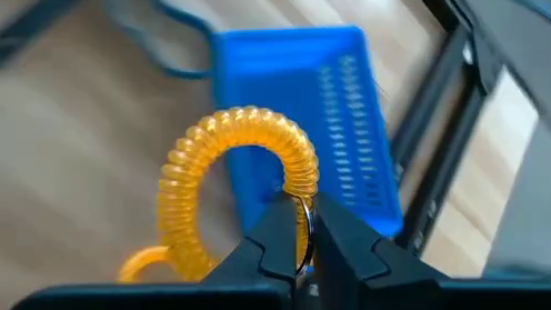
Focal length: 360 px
<question>What depth does the camera see the spot at pixel (59,160) at? Tell me briefly.</question>
<answer>8.4 inches or so.</answer>
<question>The blue basket at (321,122) closer than 9 inches to the lens?</question>
<answer>Nope</answer>
<question>How far off is the spot at pixel (491,112) from whoever took this picture? Tell me briefly.</question>
<answer>16.8 inches from the camera.</answer>
<question>Which sits closer to the camera, the spot at pixel (382,151) or the spot at pixel (309,17), in this frame? Tell me briefly.</question>
<answer>The spot at pixel (382,151) is closest.</answer>
<question>So is the spot at pixel (302,297) further from the camera than 4.5 inches, would you say?</question>
<answer>Yep</answer>
<question>From where this photo was taken, how far away is the spot at pixel (530,253)? Tell me briefly.</question>
<answer>77.1 inches or so.</answer>
<question>Give the depth of the spot at pixel (53,271) relative to the camera. Tell me briefly.</question>
<answer>Its depth is about 8.3 inches.</answer>
<question>What distance separates the spot at pixel (59,160) from the blue basket at (321,122)? Tell me briefly.</question>
<answer>I'd say 7.5 inches.</answer>
